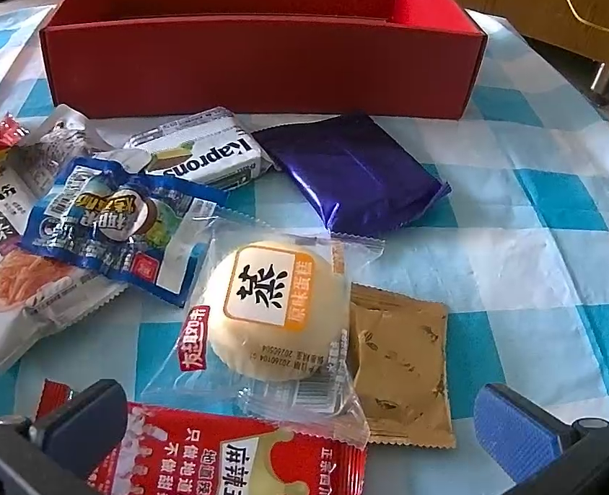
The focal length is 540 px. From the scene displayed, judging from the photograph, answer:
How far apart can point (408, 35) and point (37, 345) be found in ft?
0.899

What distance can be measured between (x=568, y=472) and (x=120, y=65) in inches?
12.51

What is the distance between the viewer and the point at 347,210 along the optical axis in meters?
0.272

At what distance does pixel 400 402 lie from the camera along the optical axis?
8.72 inches

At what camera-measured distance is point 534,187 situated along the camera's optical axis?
0.326m

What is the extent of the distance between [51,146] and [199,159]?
0.090 metres

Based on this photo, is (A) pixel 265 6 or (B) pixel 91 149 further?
(A) pixel 265 6

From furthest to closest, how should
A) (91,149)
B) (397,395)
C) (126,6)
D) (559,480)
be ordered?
(126,6), (91,149), (397,395), (559,480)

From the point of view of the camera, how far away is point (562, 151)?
0.360 metres

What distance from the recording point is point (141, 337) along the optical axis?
23.7cm

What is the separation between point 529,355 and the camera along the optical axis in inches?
9.55

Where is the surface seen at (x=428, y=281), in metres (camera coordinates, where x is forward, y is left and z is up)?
(0.267, -0.063, -0.017)

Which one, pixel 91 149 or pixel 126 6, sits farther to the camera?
pixel 126 6

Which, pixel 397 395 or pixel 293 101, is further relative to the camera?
pixel 293 101

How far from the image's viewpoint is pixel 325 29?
307 mm

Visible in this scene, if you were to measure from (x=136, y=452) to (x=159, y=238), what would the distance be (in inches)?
4.00

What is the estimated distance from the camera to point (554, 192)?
0.326 m

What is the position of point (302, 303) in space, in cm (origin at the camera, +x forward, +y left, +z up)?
(22.7, 0.1, -2.4)

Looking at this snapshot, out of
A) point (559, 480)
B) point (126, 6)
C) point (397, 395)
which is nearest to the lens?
point (559, 480)

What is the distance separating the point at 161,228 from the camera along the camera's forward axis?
0.835ft

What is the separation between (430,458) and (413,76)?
0.788 feet

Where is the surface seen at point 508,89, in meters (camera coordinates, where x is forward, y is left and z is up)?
(0.417, -0.171, 0.134)

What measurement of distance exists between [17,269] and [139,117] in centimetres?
14.6
